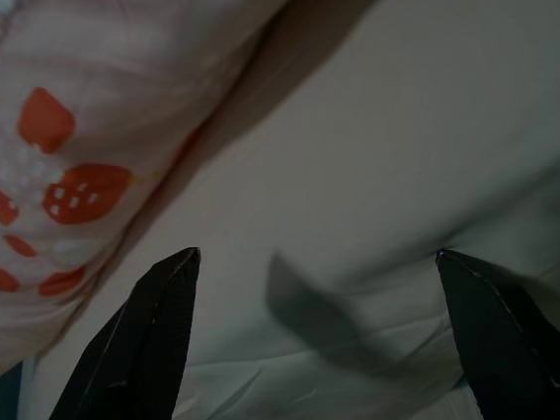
Tell me the distance between the camera and point (423,297).
A. 94.8 centimetres B. 12.6 centimetres C. 48.3 centimetres D. 24.6 centimetres

B. 12.6 centimetres

Tell me the distance between the camera and point (258,117).
A. 24.5 centimetres B. 16.2 centimetres C. 7.1 centimetres D. 10.7 centimetres

B. 16.2 centimetres

Tell me the distance between the camera and point (435,190).
A. 7.5 centimetres B. 10.7 centimetres C. 22.2 centimetres D. 15.4 centimetres

B. 10.7 centimetres

Tell me the distance between the camera and point (500,297).
A. 8.0 centimetres B. 4.8 centimetres

A. 8.0 centimetres

